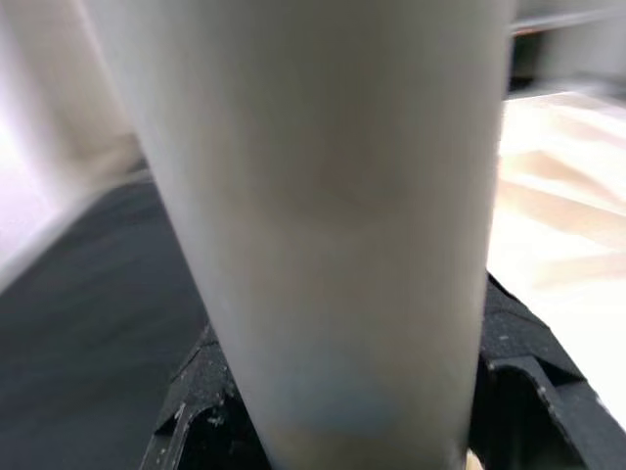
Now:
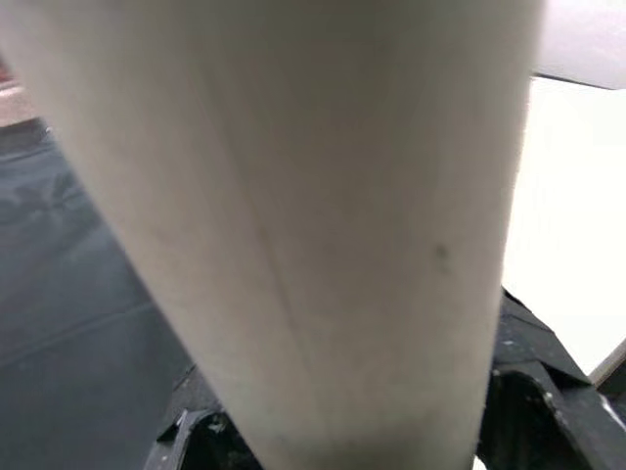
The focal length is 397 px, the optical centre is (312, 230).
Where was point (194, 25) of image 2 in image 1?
out of view
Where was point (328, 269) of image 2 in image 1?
out of view
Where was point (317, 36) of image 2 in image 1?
out of view
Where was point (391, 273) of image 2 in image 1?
out of view
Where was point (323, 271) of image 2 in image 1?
out of view
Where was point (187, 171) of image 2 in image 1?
out of view
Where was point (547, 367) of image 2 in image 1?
on the gripper
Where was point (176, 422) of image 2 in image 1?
on the gripper
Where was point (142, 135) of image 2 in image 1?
out of view
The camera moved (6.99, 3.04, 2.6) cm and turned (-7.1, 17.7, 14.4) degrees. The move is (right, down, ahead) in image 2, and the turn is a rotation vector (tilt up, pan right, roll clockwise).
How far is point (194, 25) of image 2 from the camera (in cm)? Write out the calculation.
In image 1: out of view, so can't triangulate
Depth by eye: about 3.8 cm
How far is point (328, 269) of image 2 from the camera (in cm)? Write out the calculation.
In image 1: out of view, so can't triangulate
Depth by eye: about 4.9 cm
